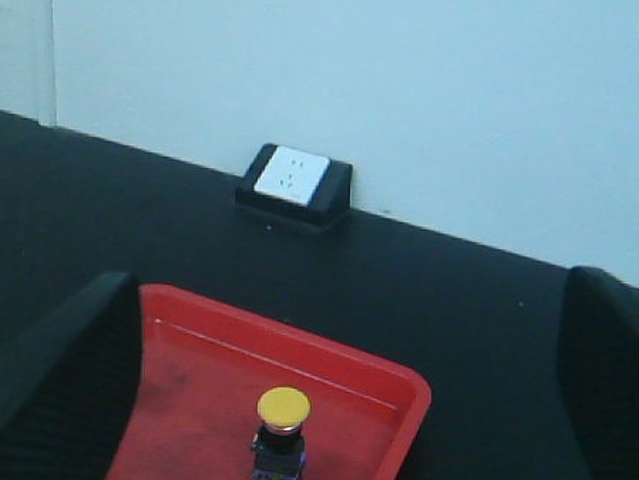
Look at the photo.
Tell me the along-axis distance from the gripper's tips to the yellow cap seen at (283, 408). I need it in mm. approx. 321 millimeters
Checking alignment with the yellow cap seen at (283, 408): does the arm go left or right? left
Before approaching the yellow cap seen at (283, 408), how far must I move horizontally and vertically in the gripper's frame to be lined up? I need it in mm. left 47 millimeters, down 303 millimeters
